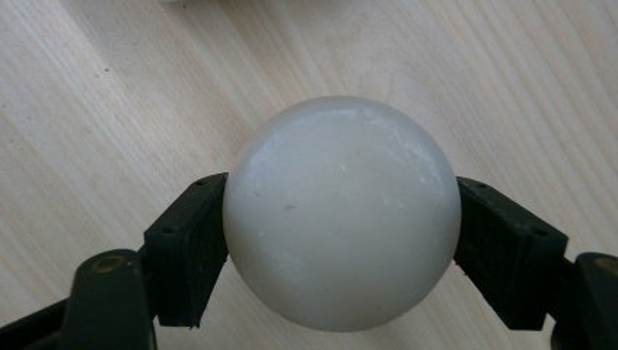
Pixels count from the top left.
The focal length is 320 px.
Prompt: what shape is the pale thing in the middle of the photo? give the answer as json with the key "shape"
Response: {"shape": "round"}

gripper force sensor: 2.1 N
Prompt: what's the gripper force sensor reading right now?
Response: the gripper force sensor reads 2.1 N.

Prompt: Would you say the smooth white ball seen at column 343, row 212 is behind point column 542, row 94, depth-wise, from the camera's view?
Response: No

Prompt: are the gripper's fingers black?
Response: yes, they're black

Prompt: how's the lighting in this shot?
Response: it's fairly soft and a bit dim, but everything's easy enough to make out.

